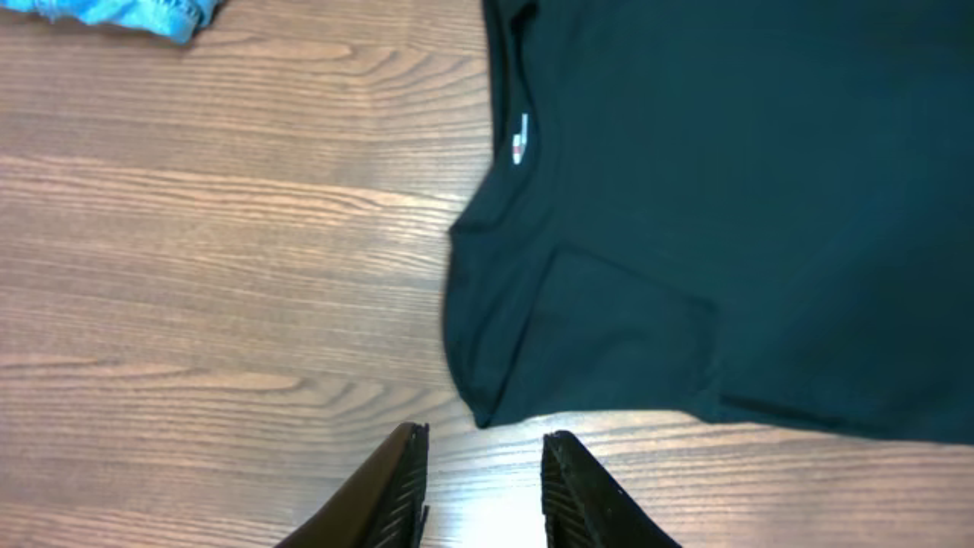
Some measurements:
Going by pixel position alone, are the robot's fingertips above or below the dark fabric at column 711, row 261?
below
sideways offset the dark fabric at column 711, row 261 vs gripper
right 18.9 centimeters
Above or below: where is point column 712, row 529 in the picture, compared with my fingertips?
below
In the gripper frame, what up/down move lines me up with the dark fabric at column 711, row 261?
down 10.2 centimeters
